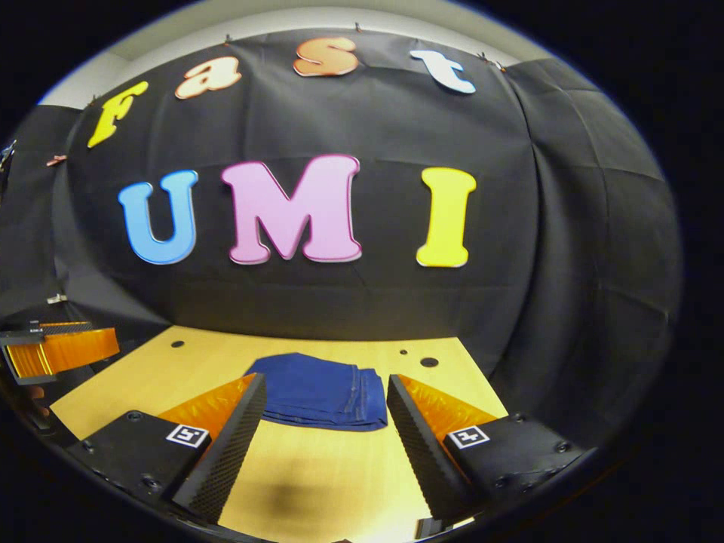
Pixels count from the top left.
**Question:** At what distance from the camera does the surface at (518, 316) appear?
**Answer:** 76 centimeters

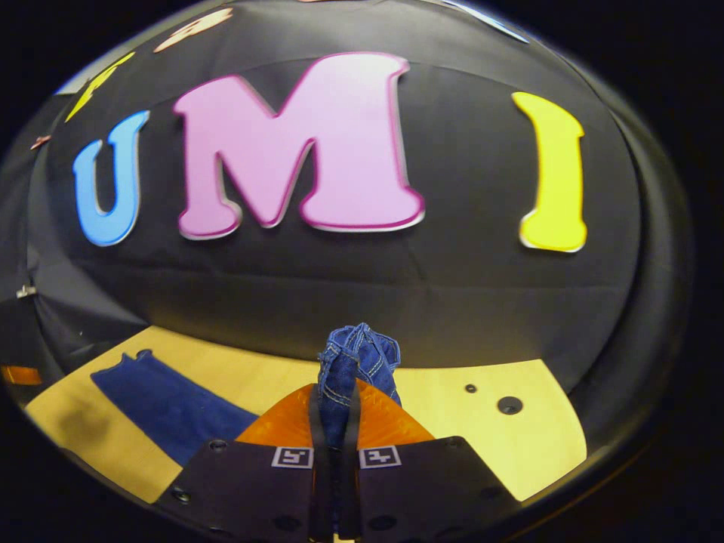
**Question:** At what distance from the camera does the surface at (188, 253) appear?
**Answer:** 42 centimeters

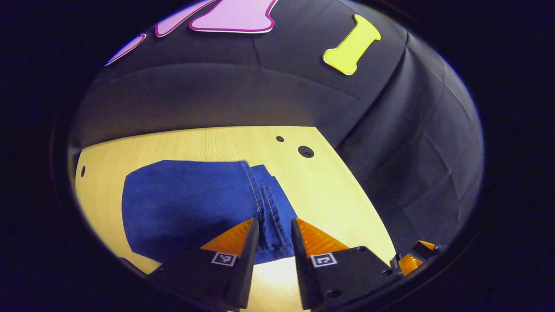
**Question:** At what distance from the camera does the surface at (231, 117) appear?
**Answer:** 38 centimeters

